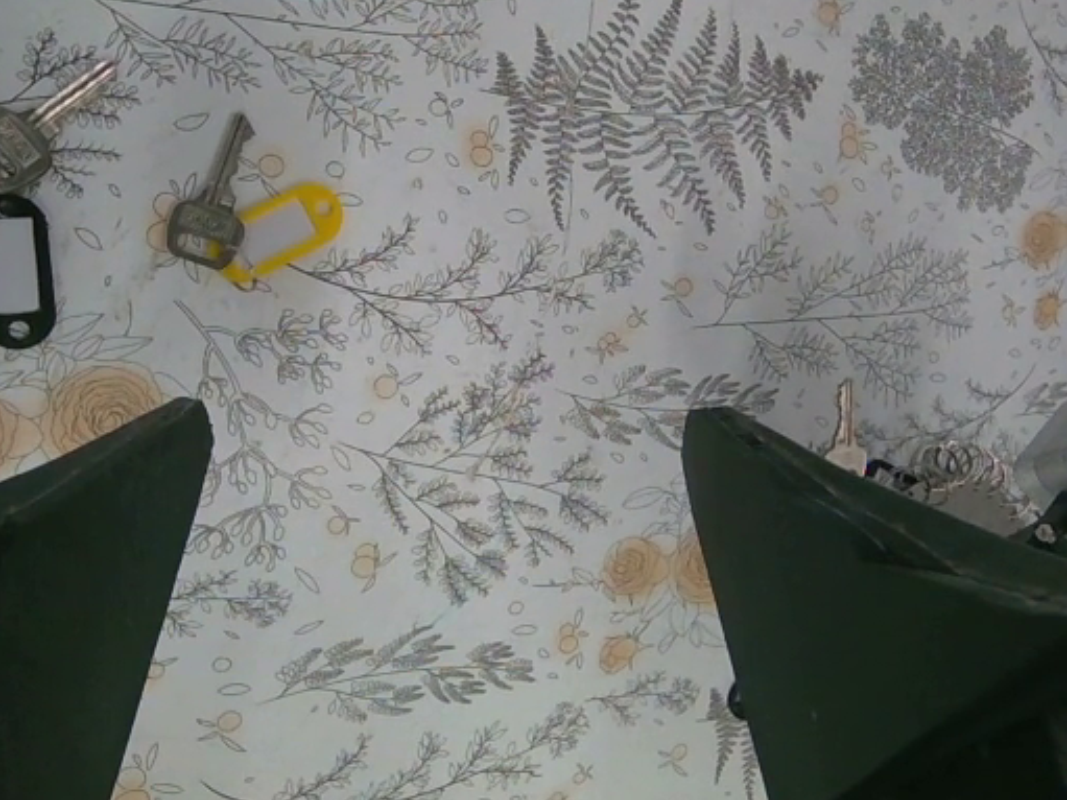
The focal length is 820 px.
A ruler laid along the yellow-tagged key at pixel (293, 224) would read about 4 centimetres.
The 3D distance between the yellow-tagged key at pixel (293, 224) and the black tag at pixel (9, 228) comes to 9 centimetres.
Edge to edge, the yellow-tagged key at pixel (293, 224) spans 2 centimetres.
